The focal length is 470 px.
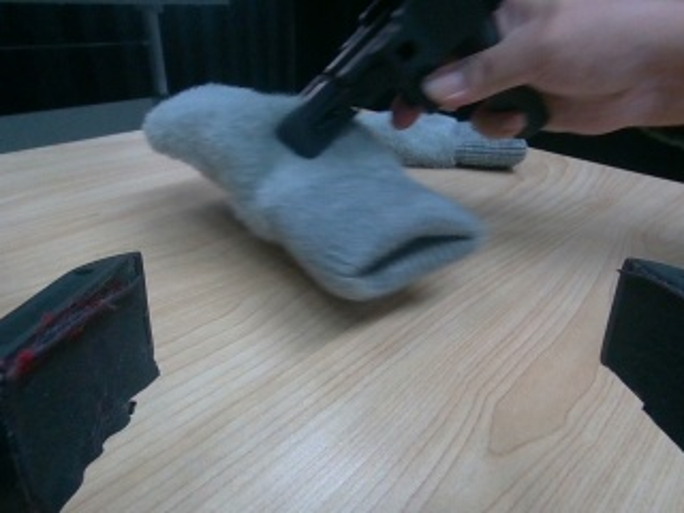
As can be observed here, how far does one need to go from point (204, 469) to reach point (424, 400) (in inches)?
3.23

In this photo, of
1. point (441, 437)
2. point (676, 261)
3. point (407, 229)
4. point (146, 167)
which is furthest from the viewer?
point (146, 167)

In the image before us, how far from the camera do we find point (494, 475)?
0.15m

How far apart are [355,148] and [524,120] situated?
0.10 metres

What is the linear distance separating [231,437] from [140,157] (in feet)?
1.12

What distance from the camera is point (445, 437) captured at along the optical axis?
6.36 inches

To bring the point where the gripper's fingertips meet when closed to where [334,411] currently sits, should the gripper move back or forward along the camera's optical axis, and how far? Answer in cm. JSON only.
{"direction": "forward", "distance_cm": 5.6}

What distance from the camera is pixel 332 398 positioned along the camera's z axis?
17.5 centimetres

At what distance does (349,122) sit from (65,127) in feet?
3.05

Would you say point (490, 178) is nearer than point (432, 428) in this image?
No

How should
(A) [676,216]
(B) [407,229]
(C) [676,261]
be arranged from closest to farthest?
(B) [407,229] → (C) [676,261] → (A) [676,216]

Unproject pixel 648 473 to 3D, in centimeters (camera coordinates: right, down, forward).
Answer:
(10.0, 7.1, 15.2)

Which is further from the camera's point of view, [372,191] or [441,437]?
[372,191]

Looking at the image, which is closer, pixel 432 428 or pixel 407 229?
pixel 432 428

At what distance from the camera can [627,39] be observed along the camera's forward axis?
21.1 cm

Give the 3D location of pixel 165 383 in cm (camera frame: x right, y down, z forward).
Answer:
(-6.8, 4.9, 17.8)

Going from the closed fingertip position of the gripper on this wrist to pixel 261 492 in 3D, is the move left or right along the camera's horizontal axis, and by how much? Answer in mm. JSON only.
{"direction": "left", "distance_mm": 32}

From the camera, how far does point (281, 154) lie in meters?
0.24

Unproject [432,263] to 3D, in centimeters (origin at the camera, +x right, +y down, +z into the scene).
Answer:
(4.0, 0.3, 20.8)

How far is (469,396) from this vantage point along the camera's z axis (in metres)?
0.18

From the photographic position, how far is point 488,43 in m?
0.22

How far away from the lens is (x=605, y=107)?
241mm

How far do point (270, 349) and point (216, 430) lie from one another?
4.6 centimetres

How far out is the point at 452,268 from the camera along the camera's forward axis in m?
0.27

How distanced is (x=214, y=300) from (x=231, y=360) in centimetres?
4.6

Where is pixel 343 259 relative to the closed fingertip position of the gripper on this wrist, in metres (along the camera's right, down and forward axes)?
(-0.007, -0.006, 0.079)

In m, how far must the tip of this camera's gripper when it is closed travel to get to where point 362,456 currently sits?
0.07
